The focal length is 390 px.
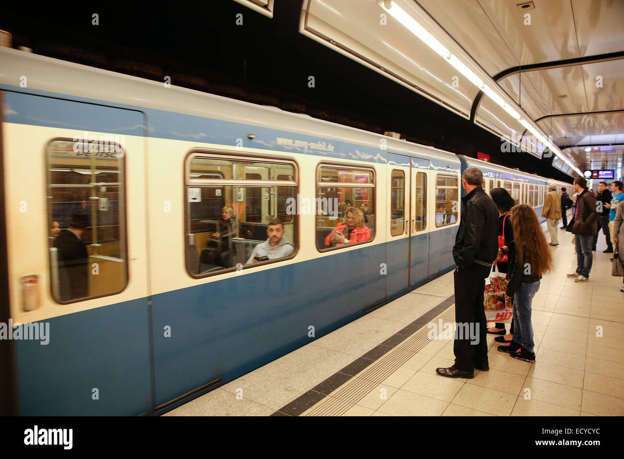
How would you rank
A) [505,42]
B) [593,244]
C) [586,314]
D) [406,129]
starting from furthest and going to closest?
1. [406,129]
2. [593,244]
3. [505,42]
4. [586,314]

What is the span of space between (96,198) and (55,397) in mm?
1171

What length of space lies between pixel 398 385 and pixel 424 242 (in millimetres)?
3844

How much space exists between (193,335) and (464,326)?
2355 millimetres

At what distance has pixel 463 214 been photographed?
3500mm

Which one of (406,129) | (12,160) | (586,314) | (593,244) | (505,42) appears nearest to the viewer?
(12,160)

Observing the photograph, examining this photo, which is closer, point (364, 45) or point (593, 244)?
point (364, 45)

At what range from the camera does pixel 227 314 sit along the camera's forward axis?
3.21 meters

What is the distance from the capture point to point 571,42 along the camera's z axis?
6.49m

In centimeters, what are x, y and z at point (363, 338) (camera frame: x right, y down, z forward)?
(59, 124, 447)

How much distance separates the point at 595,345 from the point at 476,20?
4526mm

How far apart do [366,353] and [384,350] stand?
22 centimetres

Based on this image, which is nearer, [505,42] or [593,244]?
[505,42]

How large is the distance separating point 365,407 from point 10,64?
3.18 m

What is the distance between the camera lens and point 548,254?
12.3 feet

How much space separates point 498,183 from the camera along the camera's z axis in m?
10.6

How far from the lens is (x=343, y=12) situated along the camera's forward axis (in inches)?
190

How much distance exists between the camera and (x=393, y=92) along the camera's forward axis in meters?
7.60

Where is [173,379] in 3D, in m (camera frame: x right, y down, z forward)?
(-1.01, 1.09, 2.85)

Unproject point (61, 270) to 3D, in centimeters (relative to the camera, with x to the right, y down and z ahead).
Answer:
(-146, 24, 229)

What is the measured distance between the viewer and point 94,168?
7.88ft
